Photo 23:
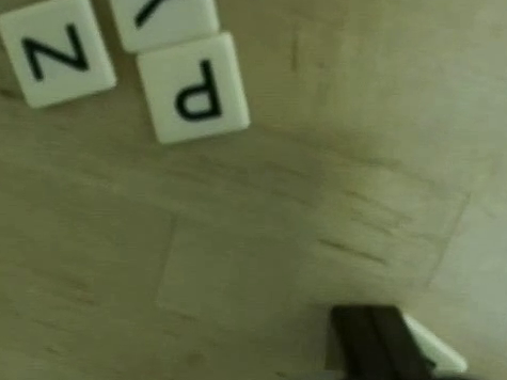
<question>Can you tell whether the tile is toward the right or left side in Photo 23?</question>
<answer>left</answer>
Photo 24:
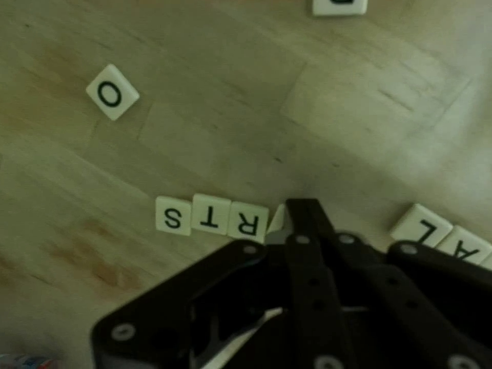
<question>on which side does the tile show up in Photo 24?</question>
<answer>left</answer>
